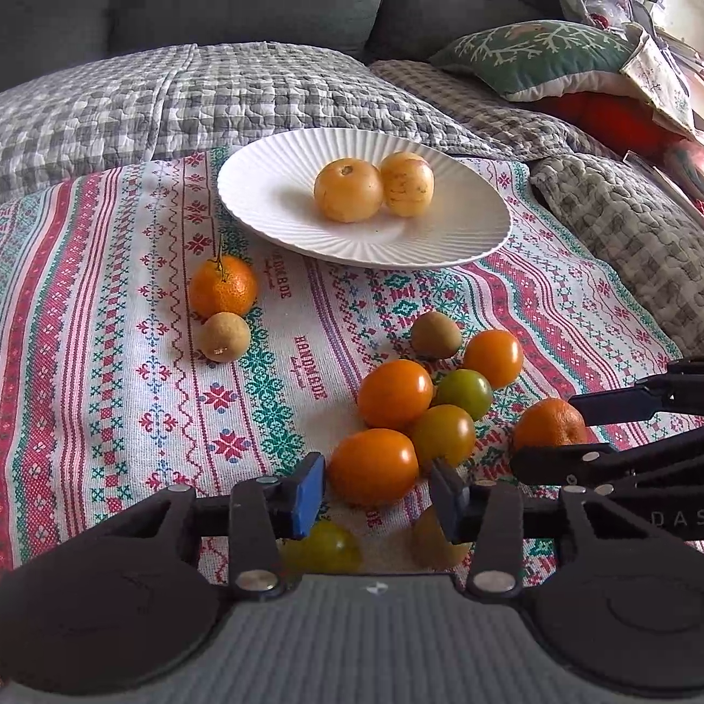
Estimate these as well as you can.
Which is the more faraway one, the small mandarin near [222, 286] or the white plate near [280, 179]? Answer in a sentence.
Of the small mandarin near [222, 286] and the white plate near [280, 179], the one sitting further away is the white plate.
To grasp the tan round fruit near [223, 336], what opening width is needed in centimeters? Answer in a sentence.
The span of the tan round fruit near [223, 336] from edge to edge is 2.7 centimeters.
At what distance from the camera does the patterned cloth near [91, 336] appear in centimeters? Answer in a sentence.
Measured from the camera, the patterned cloth near [91, 336] is 18.1 centimeters away.
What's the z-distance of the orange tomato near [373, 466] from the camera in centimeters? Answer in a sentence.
The distance from the camera to the orange tomato near [373, 466] is 15.4 centimeters.
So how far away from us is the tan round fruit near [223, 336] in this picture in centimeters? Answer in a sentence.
The camera sees the tan round fruit near [223, 336] at a depth of 18.5 centimeters.
